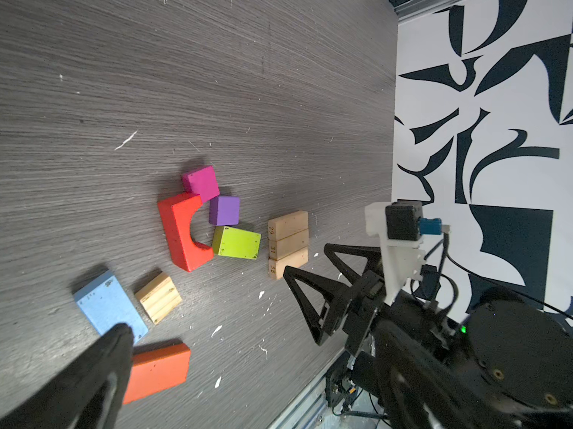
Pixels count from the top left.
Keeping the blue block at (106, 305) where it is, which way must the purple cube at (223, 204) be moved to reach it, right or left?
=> left
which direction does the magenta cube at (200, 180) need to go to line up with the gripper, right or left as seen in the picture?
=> right
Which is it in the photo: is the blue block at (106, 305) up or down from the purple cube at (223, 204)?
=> down
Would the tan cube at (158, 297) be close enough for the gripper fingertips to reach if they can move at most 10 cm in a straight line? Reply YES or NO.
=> NO
